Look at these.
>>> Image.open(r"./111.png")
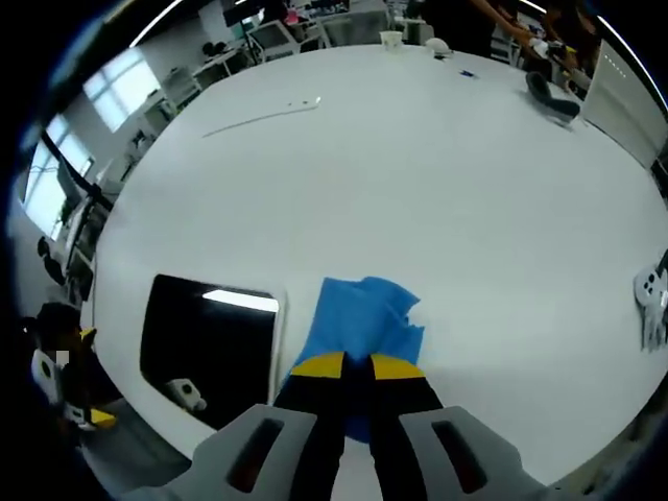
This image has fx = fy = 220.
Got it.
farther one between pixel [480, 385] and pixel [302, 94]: pixel [302, 94]
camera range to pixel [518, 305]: 16.0 cm
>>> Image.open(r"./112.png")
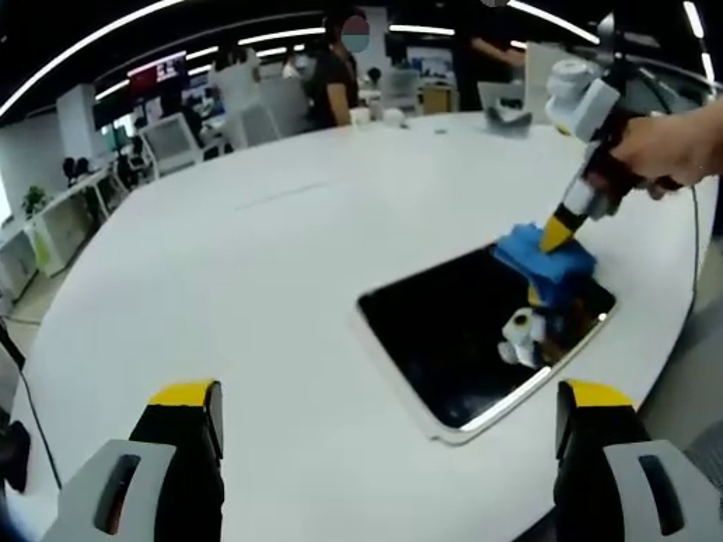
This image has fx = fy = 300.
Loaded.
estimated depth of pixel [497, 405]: 17.8 cm
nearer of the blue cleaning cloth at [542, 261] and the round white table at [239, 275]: the blue cleaning cloth
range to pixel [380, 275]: 31.9 cm
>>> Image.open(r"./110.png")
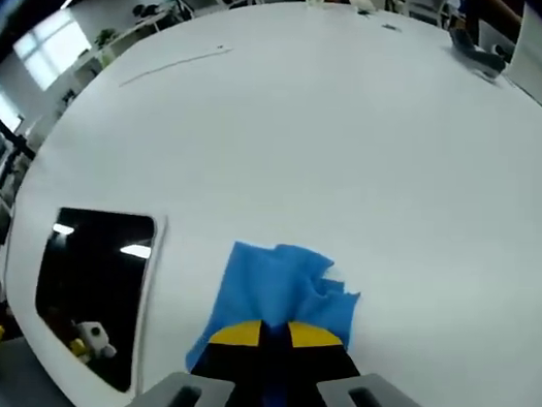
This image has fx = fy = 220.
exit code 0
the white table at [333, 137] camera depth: 18.4 cm
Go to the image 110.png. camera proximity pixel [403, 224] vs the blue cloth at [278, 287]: the blue cloth at [278, 287]
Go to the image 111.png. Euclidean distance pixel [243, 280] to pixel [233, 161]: 22.1 cm
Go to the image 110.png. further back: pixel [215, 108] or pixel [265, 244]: pixel [215, 108]
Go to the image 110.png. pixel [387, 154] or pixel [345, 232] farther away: pixel [387, 154]
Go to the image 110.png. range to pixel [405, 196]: 14.8 cm
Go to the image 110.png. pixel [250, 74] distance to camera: 26.1 cm
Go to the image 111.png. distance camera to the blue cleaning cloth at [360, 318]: 11.1 cm
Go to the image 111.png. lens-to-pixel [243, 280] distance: 21.1 cm
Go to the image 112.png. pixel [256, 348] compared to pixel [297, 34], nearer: pixel [256, 348]
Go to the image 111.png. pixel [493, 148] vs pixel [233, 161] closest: pixel [493, 148]
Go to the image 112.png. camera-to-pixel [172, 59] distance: 182.3 cm
